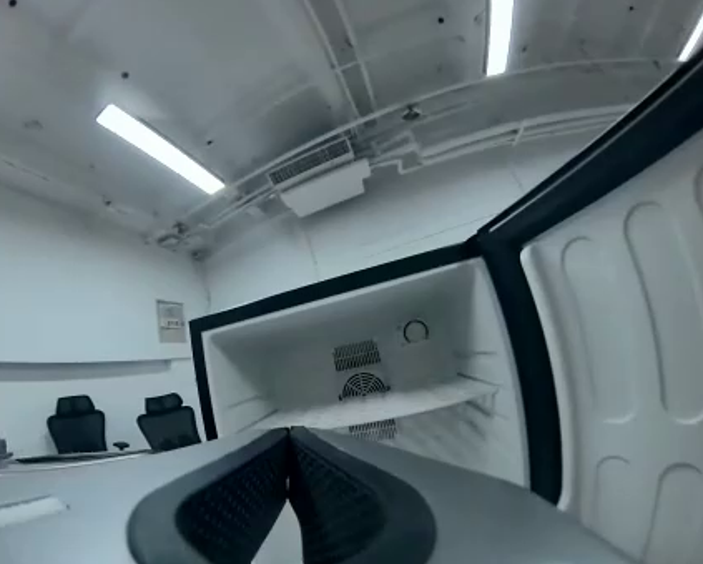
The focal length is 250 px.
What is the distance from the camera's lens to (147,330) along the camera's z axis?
2239 mm

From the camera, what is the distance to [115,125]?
1102 millimetres

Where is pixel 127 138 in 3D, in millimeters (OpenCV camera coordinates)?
(-1511, -1086, 1234)

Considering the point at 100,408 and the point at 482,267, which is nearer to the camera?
the point at 482,267

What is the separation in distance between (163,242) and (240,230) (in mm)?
1096

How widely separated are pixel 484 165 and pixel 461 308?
3087 millimetres

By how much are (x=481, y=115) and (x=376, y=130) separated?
1.23m

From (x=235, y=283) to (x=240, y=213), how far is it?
993mm

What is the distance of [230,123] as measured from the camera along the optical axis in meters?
2.07

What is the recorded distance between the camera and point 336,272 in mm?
2993

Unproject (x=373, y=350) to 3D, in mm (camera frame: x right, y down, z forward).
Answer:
(44, 131, 483)

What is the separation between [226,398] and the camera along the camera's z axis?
30.5cm

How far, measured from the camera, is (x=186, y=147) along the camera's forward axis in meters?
2.08

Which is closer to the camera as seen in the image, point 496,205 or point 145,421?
point 145,421

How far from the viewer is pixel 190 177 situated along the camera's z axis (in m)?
1.84

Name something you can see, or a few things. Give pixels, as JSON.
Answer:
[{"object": "shelf", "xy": [406, 393]}]

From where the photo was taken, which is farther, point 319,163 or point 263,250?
point 263,250

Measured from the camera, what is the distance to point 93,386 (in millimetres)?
1447
